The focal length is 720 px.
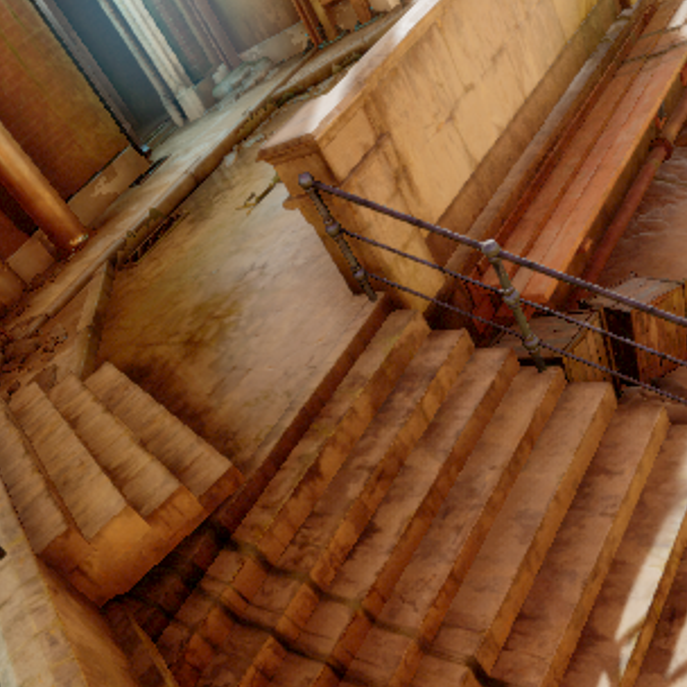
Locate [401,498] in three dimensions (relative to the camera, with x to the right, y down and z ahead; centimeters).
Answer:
(35, 96, 429)

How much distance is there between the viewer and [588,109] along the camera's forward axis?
7323 millimetres

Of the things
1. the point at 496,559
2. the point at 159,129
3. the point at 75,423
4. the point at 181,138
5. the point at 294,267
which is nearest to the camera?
the point at 496,559

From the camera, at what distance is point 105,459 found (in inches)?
192

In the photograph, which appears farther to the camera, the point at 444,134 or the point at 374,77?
the point at 444,134

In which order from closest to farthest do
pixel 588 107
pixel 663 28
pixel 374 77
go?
1. pixel 374 77
2. pixel 588 107
3. pixel 663 28

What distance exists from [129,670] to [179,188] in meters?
8.04

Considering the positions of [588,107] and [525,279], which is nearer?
[525,279]

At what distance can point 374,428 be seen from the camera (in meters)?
4.69

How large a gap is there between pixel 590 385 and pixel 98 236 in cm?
805

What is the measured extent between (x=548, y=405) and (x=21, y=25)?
988cm

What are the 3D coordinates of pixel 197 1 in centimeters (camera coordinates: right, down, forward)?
(-235, -530, 1309)

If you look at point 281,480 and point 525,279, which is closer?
point 281,480

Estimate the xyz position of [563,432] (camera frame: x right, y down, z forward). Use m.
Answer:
(1.39, 0.59, 4.53)

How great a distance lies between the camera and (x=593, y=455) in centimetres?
453

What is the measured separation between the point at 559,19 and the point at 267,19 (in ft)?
23.1

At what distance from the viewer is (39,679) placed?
2.61 m

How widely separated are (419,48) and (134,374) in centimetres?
348

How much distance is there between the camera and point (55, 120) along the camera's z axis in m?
11.4

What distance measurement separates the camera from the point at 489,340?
5.98m

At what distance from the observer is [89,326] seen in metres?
7.86

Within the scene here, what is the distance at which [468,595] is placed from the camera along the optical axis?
386 cm

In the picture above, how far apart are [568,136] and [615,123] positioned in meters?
0.40
